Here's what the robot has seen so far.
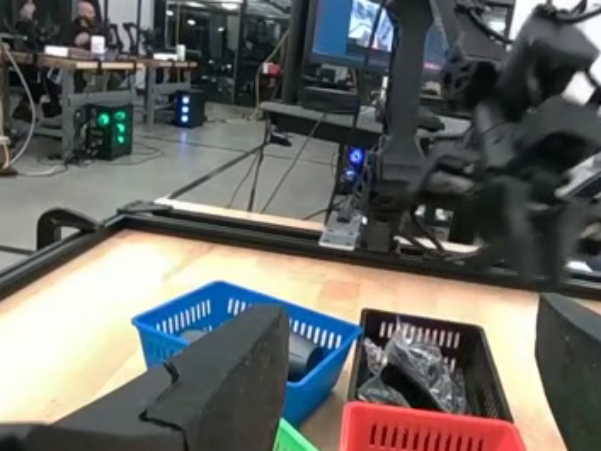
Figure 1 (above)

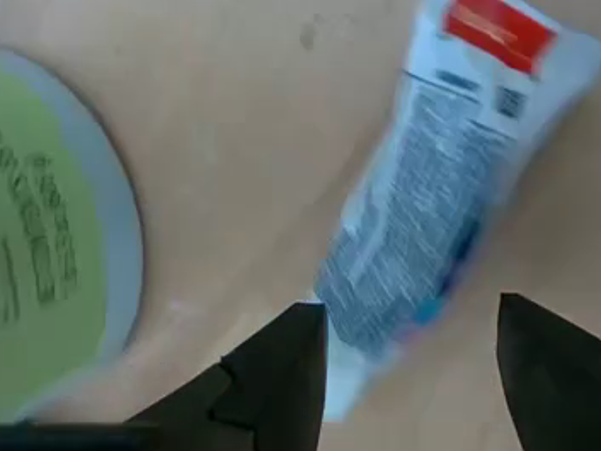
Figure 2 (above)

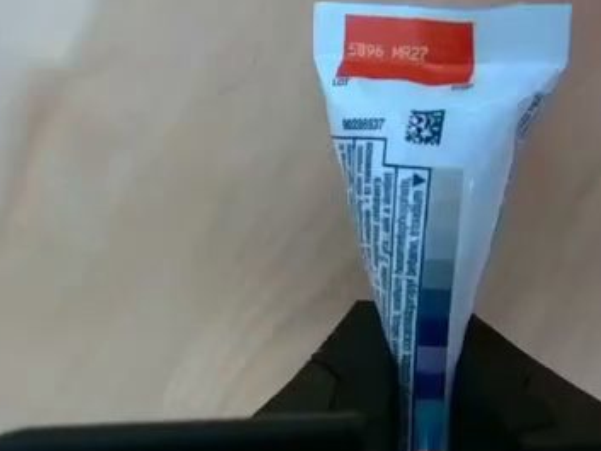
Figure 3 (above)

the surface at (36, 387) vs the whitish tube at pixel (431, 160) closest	the whitish tube at pixel (431, 160)
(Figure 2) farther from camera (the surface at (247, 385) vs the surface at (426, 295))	the surface at (426, 295)
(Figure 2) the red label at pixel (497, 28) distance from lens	0.09 m
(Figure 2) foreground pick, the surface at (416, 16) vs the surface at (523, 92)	the surface at (523, 92)
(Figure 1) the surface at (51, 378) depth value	0.46 m
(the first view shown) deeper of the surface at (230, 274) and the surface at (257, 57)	the surface at (257, 57)
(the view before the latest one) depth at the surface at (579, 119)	0.10 m
